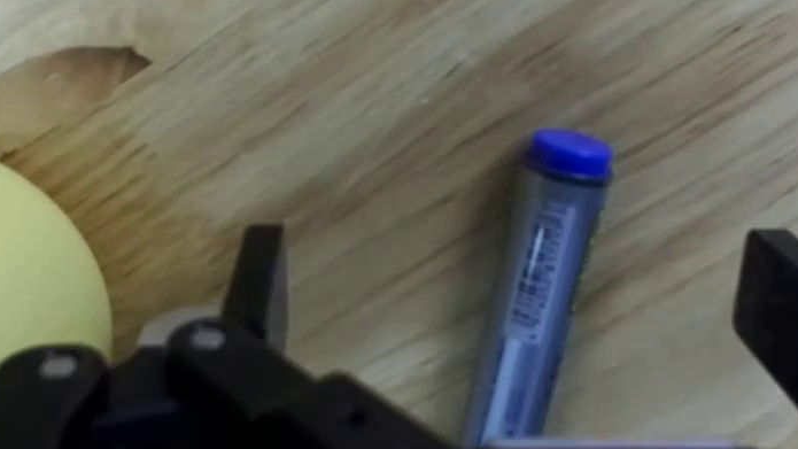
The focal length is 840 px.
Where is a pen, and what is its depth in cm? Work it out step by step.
Pixel: (535, 293)
Edge pixels: (501, 284), (574, 300)
Span in pixels = sqrt((574 - 501)**2 + (300 - 284)**2) = 75 px
Real span ~ 1.5 cm
Depth = focal length * real span / span in pixels = 840 * 1.5 / 75 = 16.8 cm
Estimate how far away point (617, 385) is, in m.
0.21
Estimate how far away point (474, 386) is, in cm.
19.2
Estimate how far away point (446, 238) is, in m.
0.19
